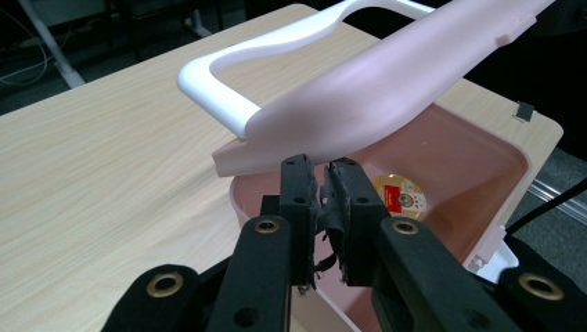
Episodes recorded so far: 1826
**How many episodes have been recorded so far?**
1826 episodes

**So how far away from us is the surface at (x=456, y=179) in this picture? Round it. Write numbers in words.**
Thirty-two centimetres

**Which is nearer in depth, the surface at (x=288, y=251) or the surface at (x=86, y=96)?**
The surface at (x=288, y=251)

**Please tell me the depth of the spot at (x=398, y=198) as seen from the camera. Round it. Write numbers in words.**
Thirty-four centimetres

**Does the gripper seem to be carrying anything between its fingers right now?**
No, it looks empty

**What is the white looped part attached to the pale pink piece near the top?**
A handle

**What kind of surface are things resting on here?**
They are on a light wood-coloured table.

